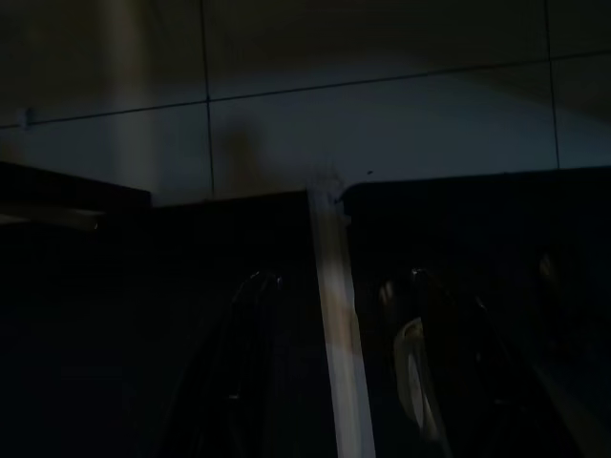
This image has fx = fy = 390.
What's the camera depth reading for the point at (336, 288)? Approx. 0.613 m
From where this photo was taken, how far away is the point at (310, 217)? Approx. 0.623 m
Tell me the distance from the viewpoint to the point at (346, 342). Approx. 0.614 m
